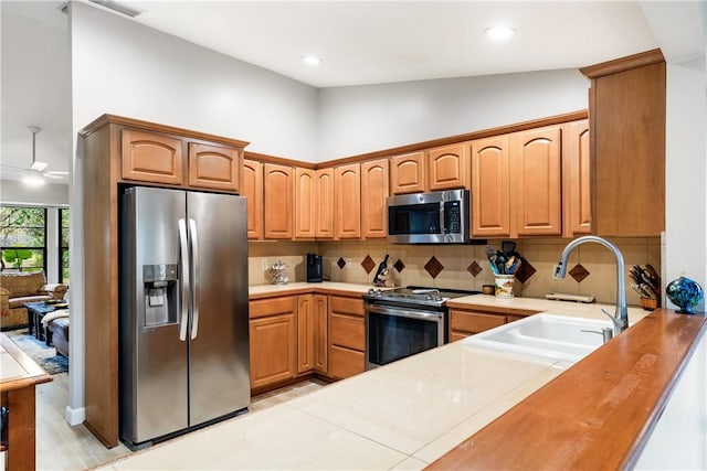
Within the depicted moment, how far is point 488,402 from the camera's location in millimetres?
1096

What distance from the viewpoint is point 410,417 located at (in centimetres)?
100

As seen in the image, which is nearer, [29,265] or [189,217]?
[189,217]

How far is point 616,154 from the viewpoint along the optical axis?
223 centimetres

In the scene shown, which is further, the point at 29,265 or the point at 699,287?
the point at 29,265

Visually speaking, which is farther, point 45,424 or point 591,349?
point 45,424

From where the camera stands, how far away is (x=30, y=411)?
1.53 m

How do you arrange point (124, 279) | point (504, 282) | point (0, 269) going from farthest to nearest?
1. point (0, 269)
2. point (504, 282)
3. point (124, 279)

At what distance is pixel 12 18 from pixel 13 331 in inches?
220

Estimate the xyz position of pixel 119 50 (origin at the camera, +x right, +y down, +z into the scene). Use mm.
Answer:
(-1747, -1387, 3191)

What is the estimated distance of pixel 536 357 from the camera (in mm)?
1486

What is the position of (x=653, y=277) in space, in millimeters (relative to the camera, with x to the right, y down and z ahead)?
(1858, 260, 2645)

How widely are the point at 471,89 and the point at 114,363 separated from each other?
3.37 m

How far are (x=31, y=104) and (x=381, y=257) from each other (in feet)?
13.8

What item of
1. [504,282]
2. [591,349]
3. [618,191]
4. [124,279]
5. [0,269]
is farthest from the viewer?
[0,269]

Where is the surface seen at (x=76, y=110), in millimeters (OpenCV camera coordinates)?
(-1927, -869, 2973)

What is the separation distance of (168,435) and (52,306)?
4592mm

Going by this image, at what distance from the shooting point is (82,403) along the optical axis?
3035mm

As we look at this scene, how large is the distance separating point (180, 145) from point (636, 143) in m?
2.78

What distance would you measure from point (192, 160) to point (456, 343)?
2.27 metres

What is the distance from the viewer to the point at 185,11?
3.02 metres

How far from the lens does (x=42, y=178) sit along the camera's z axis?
786 cm

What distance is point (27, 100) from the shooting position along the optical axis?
182 inches
